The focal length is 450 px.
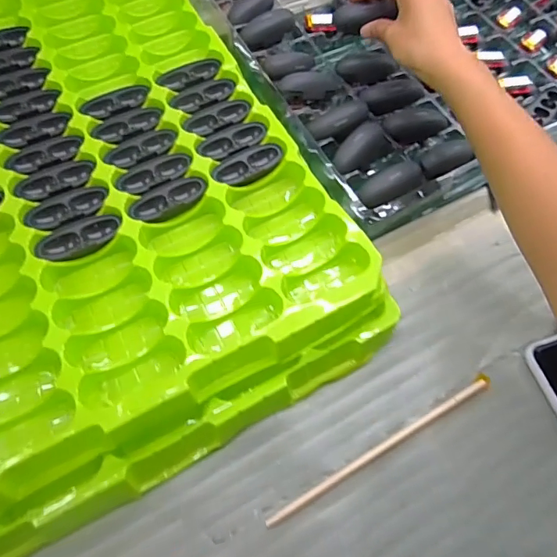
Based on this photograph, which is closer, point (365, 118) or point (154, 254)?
point (154, 254)

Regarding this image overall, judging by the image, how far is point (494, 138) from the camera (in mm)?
325

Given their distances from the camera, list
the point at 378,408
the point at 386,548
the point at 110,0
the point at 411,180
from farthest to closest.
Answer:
the point at 110,0, the point at 411,180, the point at 378,408, the point at 386,548

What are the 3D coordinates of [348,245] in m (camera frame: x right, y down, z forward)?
(0.054, -0.026, 0.350)

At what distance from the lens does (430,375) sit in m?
0.365

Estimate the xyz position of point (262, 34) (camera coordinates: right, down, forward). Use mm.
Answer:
(-17, -263, 470)

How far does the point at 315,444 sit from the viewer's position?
338 millimetres

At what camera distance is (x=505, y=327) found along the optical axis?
387mm

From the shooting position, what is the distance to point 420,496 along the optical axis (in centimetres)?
33.3

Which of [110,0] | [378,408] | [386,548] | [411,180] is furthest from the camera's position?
[110,0]

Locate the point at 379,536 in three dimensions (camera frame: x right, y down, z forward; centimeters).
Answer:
(6.8, 17.3, 32.0)

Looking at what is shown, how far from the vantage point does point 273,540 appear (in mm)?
314

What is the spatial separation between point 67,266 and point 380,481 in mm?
282

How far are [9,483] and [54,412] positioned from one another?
0.150 feet

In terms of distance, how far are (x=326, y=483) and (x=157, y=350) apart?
0.150 meters

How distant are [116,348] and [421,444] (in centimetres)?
23.6

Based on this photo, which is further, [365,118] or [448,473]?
[365,118]

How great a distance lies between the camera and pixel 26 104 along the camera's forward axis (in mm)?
409

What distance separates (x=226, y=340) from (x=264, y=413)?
2.31 inches

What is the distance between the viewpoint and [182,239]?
378 mm

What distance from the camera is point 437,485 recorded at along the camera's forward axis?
337mm

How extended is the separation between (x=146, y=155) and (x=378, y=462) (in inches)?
12.30

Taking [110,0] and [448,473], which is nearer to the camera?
[448,473]
